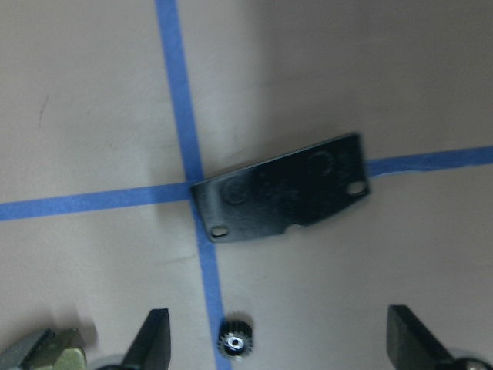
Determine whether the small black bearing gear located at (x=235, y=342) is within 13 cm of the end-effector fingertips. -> Yes
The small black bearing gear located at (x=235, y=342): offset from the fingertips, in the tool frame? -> 2.1 cm to the left, 4.3 cm down, 5.0 cm forward
